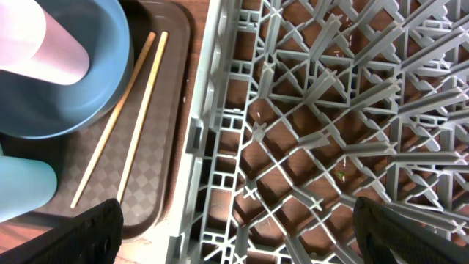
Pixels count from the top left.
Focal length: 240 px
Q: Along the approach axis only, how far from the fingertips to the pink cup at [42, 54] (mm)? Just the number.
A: 169
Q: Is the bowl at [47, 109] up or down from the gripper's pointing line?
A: down
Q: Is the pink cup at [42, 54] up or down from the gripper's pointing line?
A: up
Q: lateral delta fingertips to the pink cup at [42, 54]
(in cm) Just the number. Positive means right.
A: -19
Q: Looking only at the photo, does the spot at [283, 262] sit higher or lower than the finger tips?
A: lower
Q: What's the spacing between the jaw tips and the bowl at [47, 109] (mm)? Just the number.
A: 324
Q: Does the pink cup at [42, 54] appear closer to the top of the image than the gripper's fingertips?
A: yes
